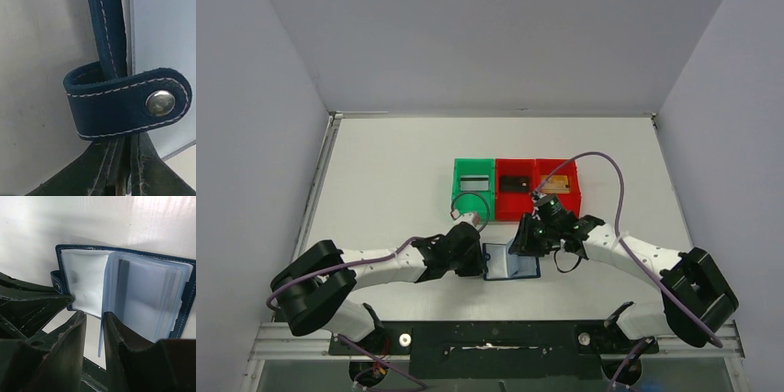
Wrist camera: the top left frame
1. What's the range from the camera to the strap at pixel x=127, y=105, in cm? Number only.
12.2
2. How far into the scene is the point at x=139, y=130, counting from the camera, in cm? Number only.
12.6
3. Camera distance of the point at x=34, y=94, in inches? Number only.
5.7
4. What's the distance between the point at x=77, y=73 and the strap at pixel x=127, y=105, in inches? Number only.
1.0
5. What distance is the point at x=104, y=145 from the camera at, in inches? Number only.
4.6
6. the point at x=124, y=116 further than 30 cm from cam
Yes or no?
No
